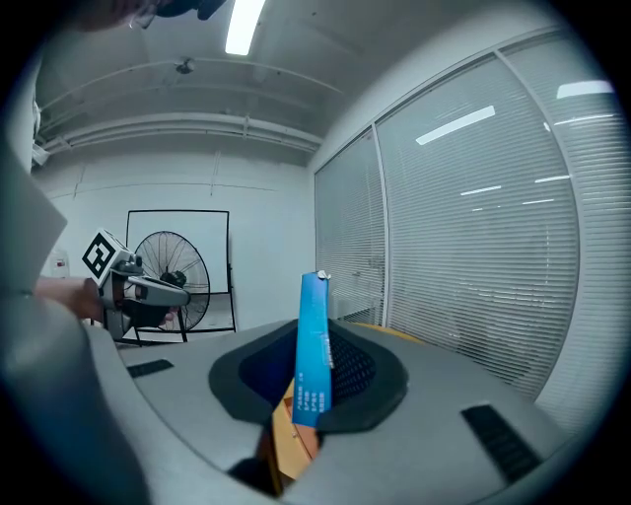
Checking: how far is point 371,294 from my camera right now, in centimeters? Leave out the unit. 119.4
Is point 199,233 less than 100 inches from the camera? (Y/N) Y.
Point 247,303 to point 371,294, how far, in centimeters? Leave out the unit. 160.7
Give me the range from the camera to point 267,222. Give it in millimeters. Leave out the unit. 2043
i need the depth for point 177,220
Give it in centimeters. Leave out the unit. 128.5
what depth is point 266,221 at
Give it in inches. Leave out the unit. 80.2
